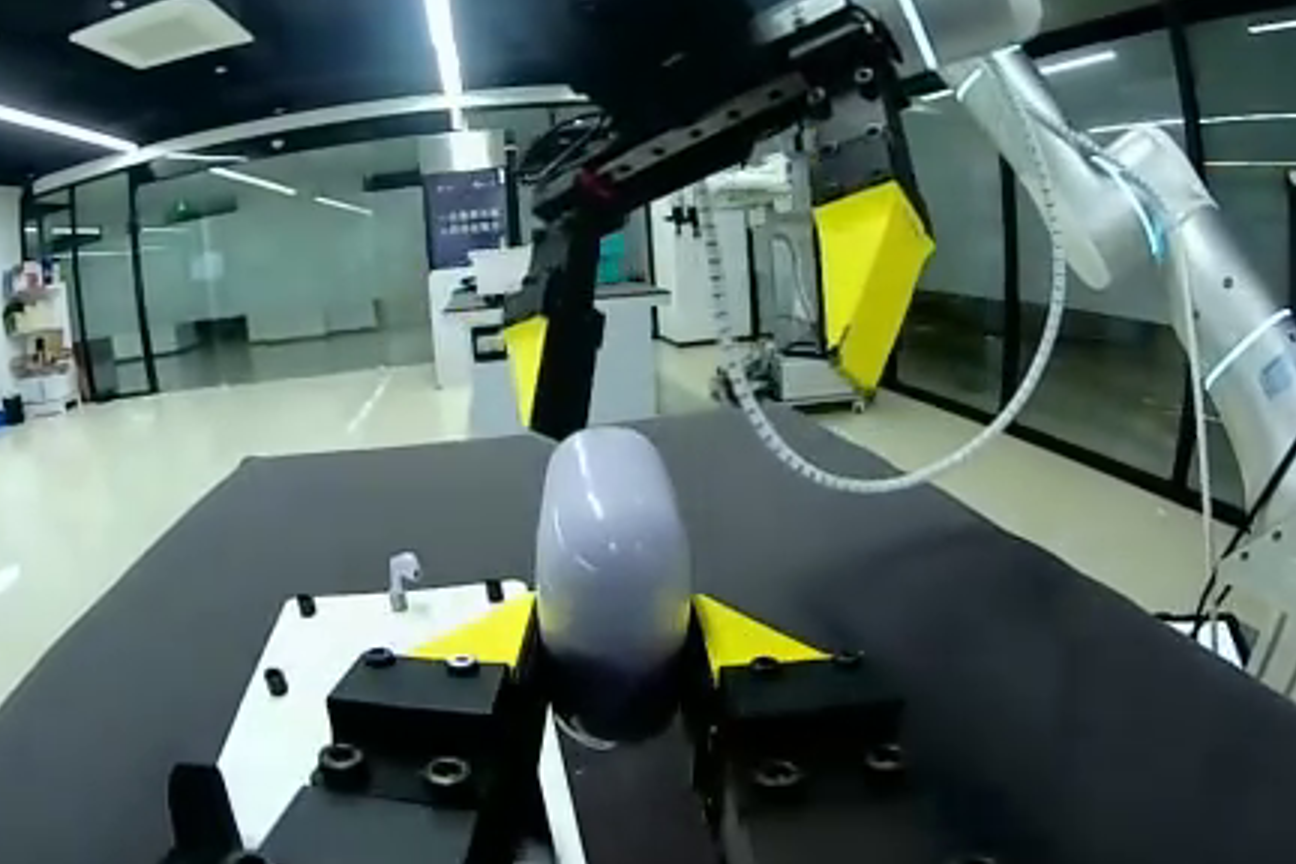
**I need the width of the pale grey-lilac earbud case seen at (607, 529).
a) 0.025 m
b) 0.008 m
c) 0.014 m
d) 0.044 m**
a

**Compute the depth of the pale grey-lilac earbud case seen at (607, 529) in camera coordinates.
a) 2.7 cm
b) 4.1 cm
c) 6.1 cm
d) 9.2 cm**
d

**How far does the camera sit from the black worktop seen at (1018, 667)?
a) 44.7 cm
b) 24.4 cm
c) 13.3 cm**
b

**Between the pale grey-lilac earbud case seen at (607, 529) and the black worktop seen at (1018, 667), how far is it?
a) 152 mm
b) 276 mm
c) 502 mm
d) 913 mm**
b

